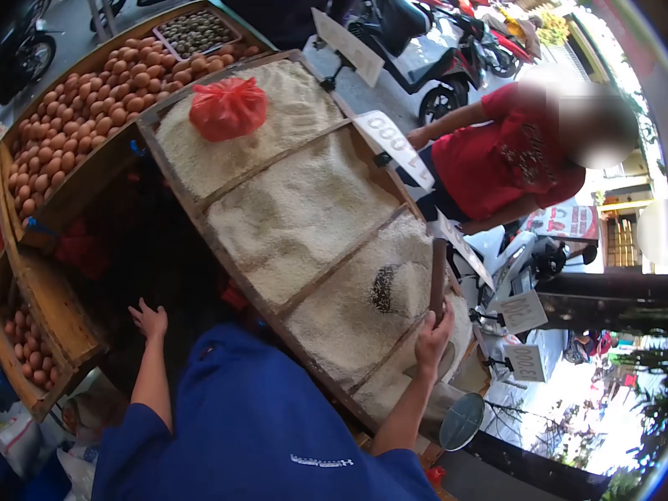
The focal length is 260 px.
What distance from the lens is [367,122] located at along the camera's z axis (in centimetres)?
50.1

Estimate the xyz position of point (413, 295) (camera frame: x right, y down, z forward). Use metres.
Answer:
(0.192, 0.107, 0.592)

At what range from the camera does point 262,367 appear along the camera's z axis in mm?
410

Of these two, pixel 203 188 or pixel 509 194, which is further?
pixel 509 194

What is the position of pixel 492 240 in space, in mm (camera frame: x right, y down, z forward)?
(836, -58, 1169)

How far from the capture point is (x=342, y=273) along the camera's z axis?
627 mm

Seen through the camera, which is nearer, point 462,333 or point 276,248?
point 276,248

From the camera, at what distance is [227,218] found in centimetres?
53.8

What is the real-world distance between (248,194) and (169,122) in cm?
27.9

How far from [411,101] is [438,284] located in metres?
2.140

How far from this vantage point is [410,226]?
711mm

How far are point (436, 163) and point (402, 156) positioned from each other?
20.38 inches

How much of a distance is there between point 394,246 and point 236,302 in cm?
45.9

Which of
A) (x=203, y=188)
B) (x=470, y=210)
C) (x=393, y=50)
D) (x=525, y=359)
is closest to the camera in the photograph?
(x=203, y=188)

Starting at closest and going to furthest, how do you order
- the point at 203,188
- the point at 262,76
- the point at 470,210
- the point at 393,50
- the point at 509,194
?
1. the point at 203,188
2. the point at 262,76
3. the point at 509,194
4. the point at 470,210
5. the point at 393,50

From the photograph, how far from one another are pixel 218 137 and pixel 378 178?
46.4 cm

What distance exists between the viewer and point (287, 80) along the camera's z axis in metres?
0.587

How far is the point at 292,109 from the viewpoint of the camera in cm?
60.0

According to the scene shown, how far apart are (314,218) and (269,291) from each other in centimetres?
23.0

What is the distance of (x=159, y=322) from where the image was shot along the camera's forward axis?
1.577 feet

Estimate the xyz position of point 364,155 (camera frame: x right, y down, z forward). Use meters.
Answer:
(0.092, -0.285, 0.734)

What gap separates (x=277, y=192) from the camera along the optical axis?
0.595 metres
